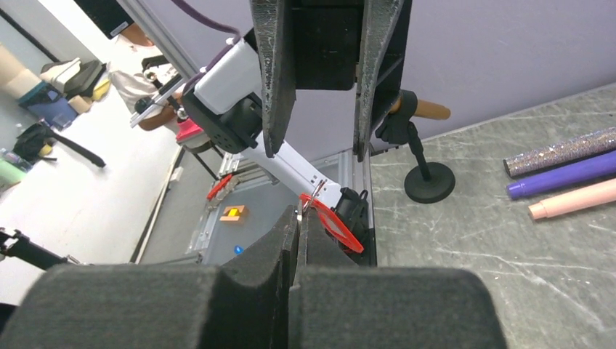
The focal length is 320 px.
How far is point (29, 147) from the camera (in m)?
2.086
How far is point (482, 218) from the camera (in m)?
0.609
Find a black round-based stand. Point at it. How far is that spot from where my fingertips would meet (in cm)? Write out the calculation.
Where the fingertips would meet: pixel (301, 212), depth ≈ 14.9 cm
Black round-based stand: pixel (426, 192), depth ≈ 69.0 cm
Ahead = object depth − fingertip depth = 69.0 − 14.9 = 54.1 cm
Right of the fingertips ≈ 25.4 cm
Down from the fingertips ≈ 2.3 cm
Total distance = √(ahead² + right² + down²) = √(54.1² + 25.4² + 2.3²) = 59.8 cm
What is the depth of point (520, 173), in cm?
62.0
